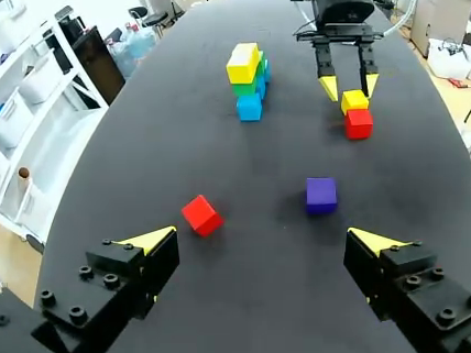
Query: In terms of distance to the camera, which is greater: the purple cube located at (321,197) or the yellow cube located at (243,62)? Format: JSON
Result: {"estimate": "yellow cube"}
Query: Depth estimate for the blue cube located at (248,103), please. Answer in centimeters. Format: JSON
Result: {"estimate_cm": 32.6}
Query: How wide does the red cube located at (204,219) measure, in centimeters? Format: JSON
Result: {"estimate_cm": 4.0}
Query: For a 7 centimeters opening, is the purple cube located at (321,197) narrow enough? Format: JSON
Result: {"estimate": true}
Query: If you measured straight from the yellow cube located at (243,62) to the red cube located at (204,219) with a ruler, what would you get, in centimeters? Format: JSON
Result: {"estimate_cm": 20.1}
